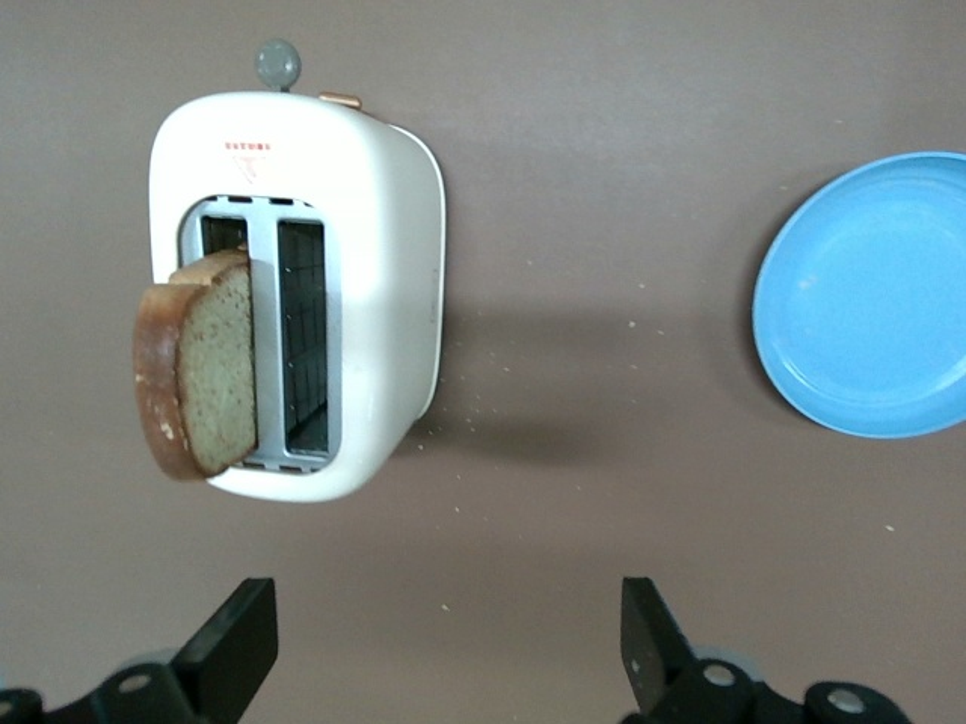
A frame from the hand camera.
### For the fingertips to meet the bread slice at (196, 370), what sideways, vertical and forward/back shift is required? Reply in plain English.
The bread slice at (196, 370) is 122 mm to the left, 52 mm up and 105 mm forward.

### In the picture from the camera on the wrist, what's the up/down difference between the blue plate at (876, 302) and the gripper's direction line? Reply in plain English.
Moving 87 mm up aligns it.

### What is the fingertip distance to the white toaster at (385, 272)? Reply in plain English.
About 181 mm straight-line.

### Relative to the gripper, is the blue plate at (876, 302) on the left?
nope

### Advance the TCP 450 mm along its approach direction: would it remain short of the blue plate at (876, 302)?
nope

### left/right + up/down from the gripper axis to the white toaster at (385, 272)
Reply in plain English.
To center the white toaster at (385, 272) on the tool axis, the gripper moves 42 mm to the left and 99 mm up.

